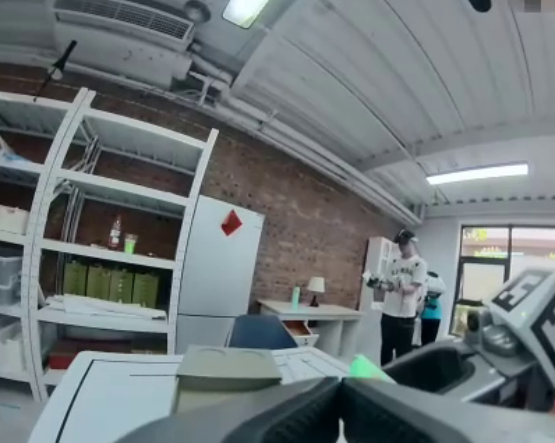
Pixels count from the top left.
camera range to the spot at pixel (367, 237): 3.34 m
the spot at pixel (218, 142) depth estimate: 2.36 m
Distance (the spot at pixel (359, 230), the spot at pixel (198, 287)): 2.61 m
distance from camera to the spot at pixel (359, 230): 3.26 m
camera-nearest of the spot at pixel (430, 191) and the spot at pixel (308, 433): The spot at pixel (308, 433)
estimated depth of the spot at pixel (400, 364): 0.16 m
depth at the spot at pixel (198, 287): 1.51 m
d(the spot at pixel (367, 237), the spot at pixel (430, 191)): 1.43 m
